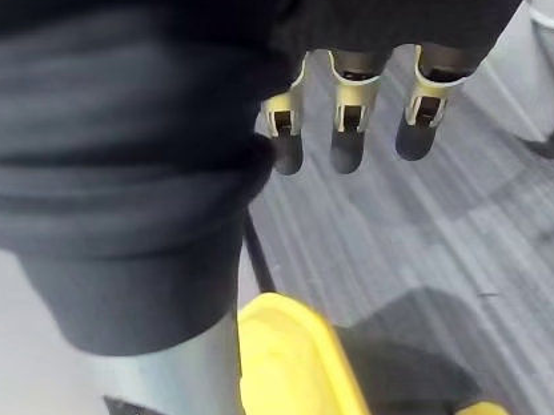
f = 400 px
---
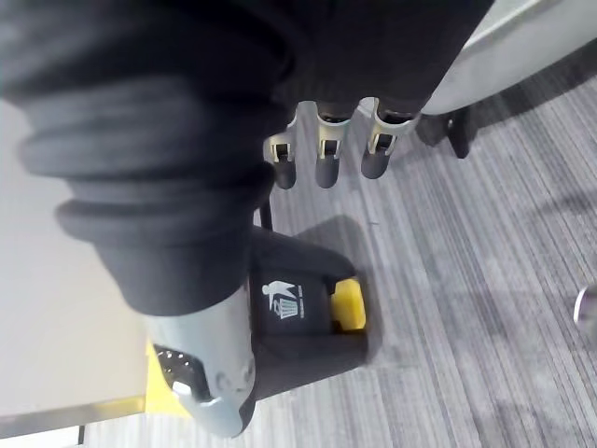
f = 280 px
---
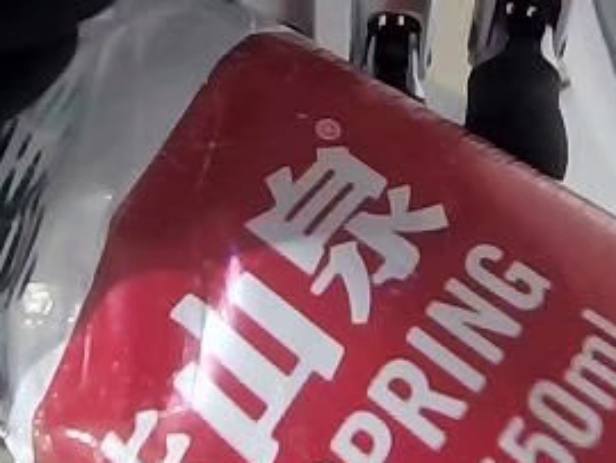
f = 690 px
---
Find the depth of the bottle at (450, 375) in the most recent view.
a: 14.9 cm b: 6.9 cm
b
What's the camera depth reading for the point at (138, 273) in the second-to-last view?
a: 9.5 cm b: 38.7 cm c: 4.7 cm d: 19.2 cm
c
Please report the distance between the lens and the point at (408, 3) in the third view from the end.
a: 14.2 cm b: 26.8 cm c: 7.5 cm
c
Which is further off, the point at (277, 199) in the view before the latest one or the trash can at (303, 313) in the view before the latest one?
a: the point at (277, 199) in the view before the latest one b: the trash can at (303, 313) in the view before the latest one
a
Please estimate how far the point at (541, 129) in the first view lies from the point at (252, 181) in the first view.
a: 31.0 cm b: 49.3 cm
b
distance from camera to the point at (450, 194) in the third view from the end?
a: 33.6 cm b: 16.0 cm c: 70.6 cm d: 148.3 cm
c
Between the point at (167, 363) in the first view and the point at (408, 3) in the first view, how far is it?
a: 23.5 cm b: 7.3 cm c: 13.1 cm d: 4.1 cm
b
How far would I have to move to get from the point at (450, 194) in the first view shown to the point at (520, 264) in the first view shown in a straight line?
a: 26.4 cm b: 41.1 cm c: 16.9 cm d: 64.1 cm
c
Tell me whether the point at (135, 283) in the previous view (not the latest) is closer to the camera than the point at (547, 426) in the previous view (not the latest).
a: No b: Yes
b
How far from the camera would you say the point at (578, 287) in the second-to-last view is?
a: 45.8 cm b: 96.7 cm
a
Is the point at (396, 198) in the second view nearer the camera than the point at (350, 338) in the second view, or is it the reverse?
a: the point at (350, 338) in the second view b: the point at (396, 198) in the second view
a
